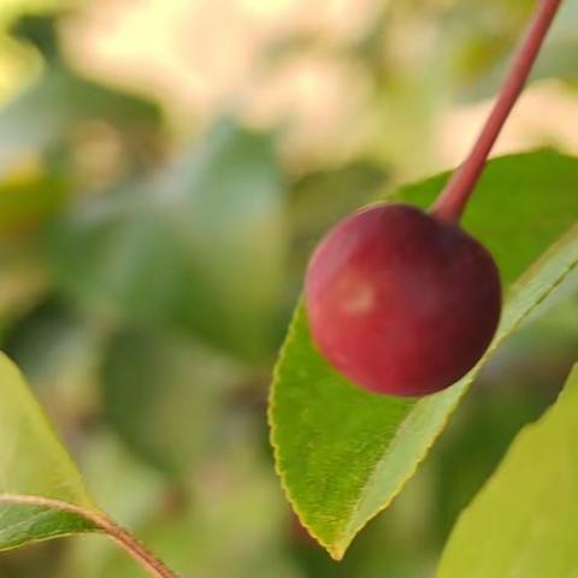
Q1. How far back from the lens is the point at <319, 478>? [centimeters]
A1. Close to 18.2 cm.

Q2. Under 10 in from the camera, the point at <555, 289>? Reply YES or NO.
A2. YES.

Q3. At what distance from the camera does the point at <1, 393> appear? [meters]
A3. Somewhere near 0.185 m.

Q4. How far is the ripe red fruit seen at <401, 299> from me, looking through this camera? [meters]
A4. 0.165 m from the camera.

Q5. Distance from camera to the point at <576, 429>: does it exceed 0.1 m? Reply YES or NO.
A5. YES.

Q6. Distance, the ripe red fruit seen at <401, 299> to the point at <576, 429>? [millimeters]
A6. Around 22 mm, point to point.

